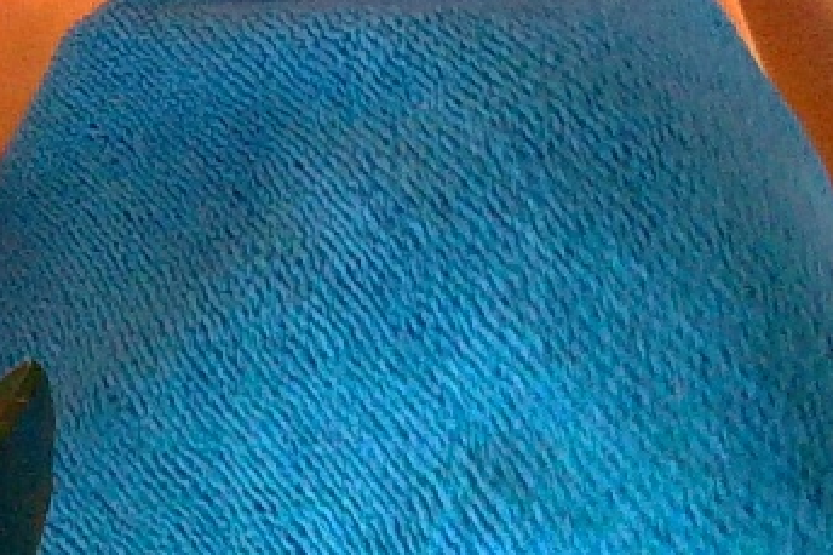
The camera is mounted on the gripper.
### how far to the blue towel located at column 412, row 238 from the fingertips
5.6 centimeters

